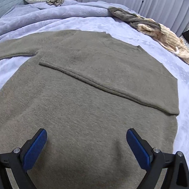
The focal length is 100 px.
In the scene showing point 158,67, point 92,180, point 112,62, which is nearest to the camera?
point 92,180

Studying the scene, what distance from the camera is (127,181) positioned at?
0.10 metres

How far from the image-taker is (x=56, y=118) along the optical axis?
5.78 inches

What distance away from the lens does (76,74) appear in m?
0.20

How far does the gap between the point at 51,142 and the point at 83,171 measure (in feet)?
0.21

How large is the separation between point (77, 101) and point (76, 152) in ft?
0.28

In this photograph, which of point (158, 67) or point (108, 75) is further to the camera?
point (158, 67)

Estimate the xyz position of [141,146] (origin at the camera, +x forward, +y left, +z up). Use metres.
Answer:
(0.075, -0.045, -0.047)

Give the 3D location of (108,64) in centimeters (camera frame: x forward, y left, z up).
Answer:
(23.6, -3.5, 7.4)

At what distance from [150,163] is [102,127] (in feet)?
0.33

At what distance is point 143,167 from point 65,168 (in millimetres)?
105

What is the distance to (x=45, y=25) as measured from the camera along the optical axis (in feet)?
1.14

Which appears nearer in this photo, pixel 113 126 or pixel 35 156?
pixel 35 156

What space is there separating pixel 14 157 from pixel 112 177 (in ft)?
0.44

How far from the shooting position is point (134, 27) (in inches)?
17.27

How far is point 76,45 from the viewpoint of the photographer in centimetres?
26.0

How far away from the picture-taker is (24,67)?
188 mm

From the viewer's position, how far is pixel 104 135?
0.473ft

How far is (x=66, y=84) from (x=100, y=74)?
77 millimetres

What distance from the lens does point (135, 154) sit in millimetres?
83

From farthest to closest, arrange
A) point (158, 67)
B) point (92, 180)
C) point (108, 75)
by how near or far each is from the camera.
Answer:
point (158, 67) > point (108, 75) > point (92, 180)

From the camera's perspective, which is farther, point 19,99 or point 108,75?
point 108,75

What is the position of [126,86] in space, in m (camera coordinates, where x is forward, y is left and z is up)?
(0.207, -0.071, 0.018)
